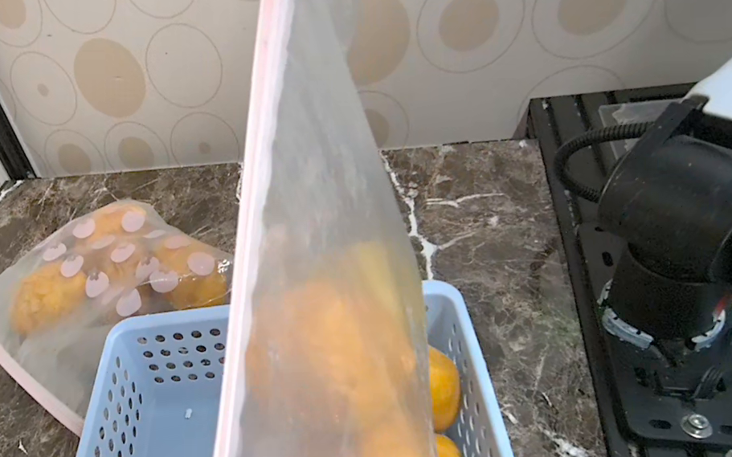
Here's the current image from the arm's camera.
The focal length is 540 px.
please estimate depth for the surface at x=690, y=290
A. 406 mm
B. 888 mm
A.
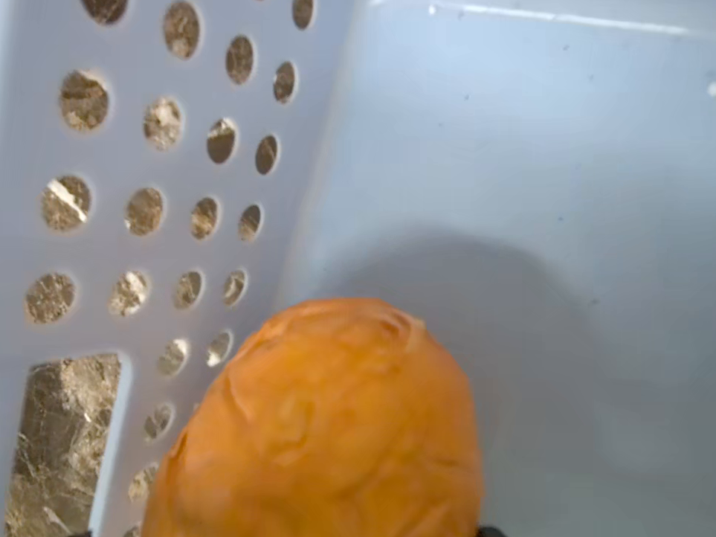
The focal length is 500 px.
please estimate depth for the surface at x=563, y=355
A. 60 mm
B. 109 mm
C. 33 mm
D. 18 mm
B.
